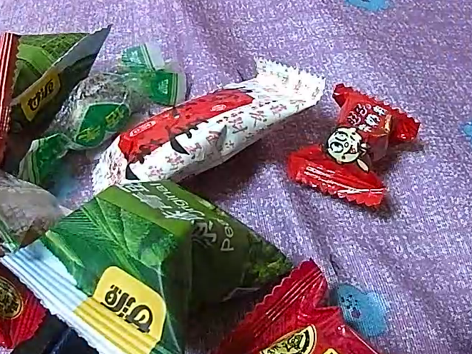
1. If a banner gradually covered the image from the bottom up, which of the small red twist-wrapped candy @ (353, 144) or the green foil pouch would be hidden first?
the green foil pouch
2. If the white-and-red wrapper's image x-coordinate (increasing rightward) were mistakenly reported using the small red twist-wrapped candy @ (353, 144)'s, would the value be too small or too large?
too large
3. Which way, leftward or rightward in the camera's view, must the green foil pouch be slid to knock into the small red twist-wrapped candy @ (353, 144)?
rightward
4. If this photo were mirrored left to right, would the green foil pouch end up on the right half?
yes
